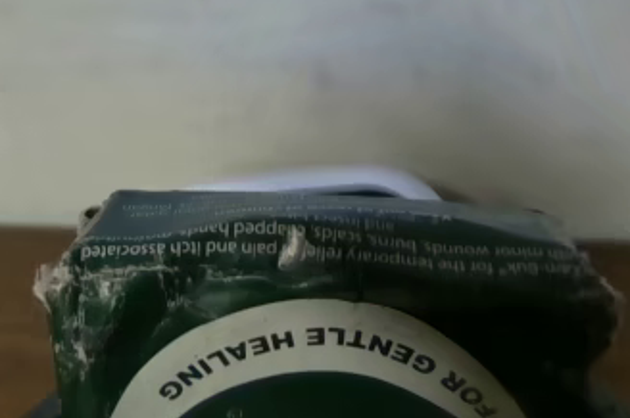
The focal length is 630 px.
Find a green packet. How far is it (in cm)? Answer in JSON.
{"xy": [321, 348], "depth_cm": 6.8}
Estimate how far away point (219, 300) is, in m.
0.068
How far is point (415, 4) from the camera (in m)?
0.184
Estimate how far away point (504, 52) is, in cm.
19.2
